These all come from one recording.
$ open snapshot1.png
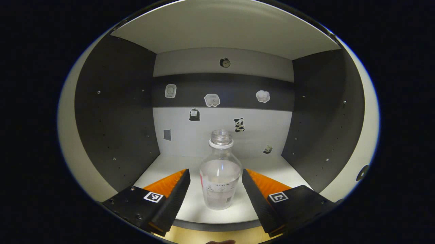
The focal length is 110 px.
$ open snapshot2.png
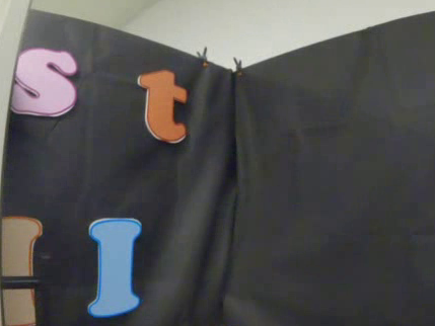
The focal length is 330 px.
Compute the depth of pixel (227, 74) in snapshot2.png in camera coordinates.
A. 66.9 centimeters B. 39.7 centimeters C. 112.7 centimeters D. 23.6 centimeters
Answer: C
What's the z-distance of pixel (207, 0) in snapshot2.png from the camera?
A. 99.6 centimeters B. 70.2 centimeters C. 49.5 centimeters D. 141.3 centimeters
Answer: D
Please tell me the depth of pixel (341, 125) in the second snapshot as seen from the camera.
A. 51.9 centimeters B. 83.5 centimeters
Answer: B
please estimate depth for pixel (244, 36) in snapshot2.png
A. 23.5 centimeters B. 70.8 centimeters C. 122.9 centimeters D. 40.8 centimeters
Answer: C
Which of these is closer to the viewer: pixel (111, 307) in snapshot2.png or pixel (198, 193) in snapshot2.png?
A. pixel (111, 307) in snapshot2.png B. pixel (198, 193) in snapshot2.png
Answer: A
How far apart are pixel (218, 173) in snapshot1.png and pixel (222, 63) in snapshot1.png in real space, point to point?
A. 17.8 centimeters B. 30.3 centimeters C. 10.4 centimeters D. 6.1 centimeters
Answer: B
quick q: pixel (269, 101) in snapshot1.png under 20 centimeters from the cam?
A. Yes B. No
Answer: B
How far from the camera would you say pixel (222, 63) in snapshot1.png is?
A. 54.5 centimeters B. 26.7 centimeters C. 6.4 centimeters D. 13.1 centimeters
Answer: B
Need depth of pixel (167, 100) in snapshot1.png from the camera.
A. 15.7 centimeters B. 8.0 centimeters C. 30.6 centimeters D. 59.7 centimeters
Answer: C
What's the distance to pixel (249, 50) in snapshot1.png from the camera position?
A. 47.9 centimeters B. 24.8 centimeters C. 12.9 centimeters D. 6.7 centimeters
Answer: B
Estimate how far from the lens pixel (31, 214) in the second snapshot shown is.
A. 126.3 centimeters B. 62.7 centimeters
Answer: B
